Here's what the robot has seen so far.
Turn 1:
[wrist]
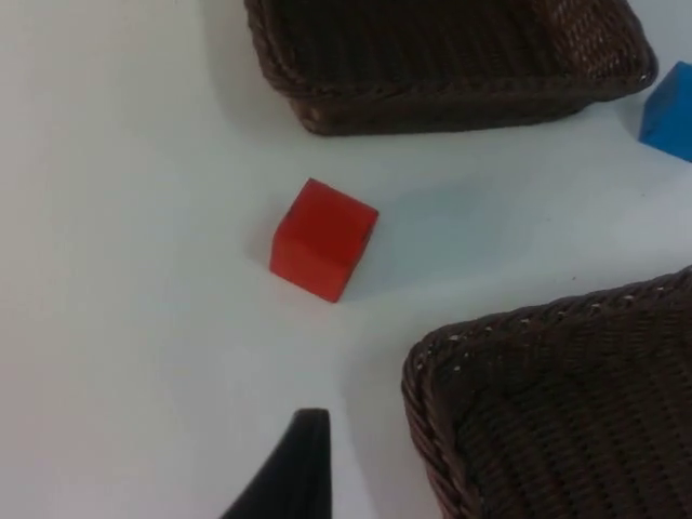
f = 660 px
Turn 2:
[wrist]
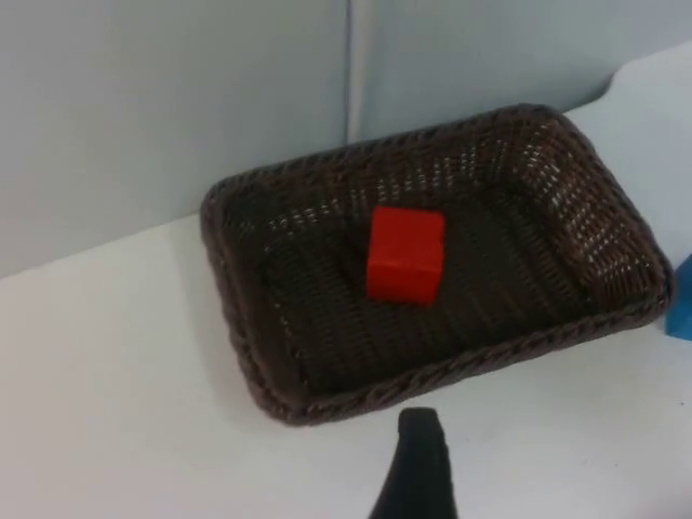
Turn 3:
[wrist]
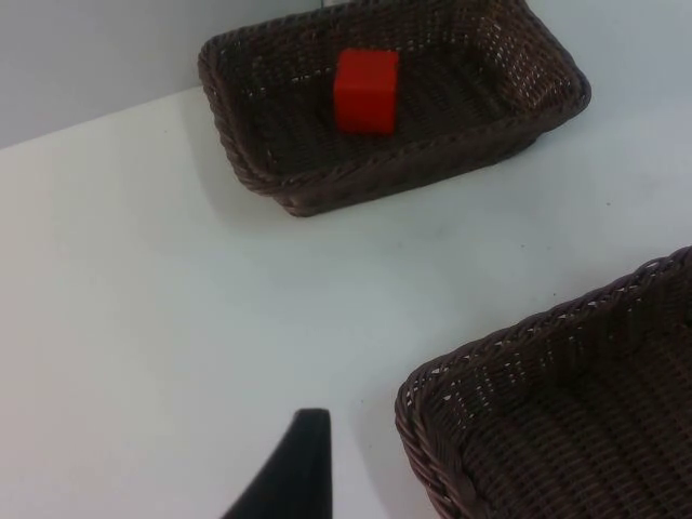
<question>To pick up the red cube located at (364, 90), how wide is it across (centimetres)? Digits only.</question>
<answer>5.0</answer>
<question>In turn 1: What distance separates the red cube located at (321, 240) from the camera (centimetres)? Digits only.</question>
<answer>39.3</answer>
